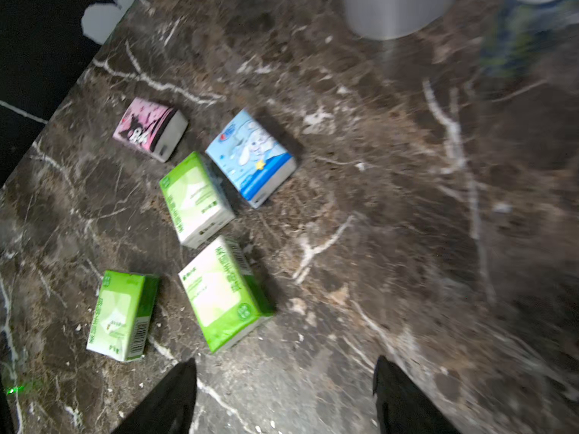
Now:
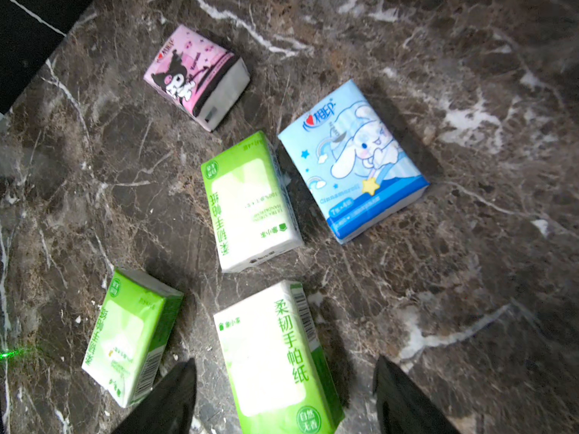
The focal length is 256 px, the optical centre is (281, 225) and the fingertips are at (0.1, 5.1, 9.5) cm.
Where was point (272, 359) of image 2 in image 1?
[217, 285]
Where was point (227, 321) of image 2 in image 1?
[188, 272]
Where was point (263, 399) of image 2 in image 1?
[215, 312]
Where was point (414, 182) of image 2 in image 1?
[284, 156]
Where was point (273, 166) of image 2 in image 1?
[206, 171]
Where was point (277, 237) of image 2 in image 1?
[212, 210]
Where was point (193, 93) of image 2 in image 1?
[148, 137]
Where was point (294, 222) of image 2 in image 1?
[224, 201]
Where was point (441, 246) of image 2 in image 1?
[313, 193]
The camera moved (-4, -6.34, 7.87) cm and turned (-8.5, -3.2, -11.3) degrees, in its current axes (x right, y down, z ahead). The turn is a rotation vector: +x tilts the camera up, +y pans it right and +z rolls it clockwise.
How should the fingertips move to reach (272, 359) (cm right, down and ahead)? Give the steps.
In image 1: (217, 285)
Lens distortion: small
With the camera's turn undone = (217, 285) rotated by (8.5, 3.2, 11.3) degrees = (227, 234)
Parallax in y = 234 - 359 = -125 px
Pixels from centre = 234 - 225 = 9 px
Depth = (focal length × move down - pixels from centre × move ahead) / parallax = (256 × (-6.34) - 9 × 7.87) / (-125) = (-1623.04 - 70.83) / (-125) = -1693.87 / (-125) = 13.6 cm
Right of the camera ≈ -0.5 cm
Down from the camera ≈ 6.6 cm
Offset = (right, down, depth) - fingertips = (-0.5, 6.6, 13.6) - (0.1, 5.1, 9.5) = (-0.6, 1.5, 4.1) cm
Would the fingertips close on that exact spot? no
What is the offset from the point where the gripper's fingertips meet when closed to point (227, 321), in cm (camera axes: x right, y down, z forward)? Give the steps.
In image 1: (188, 272)
Lens distortion: small
With the camera's turn undone = (188, 272) rotated by (8.5, 3.2, 11.3) degrees = (201, 216)
Parallax in y = 216 - 321 = -105 px
Pixels from centre = 216 - 225 = -9 px
Depth = (focal length × move down - pixels from centre × move ahead) / parallax = (256 × (-6.34) - (-9) × 7.87) / (-105) = (-1623.04 - (-70.83)) / (-105) = -1552.21 / (-105) = 14.8 cm
Right of the camera ≈ -3.1 cm
Down from the camera ≈ 5.2 cm
Offset = (right, down, depth) - fingertips = (-3.1, 5.2, 14.8) - (0.1, 5.1, 9.5) = (-3.2, 0.1, 5.3) cm
Would the fingertips close on that exact spot? no
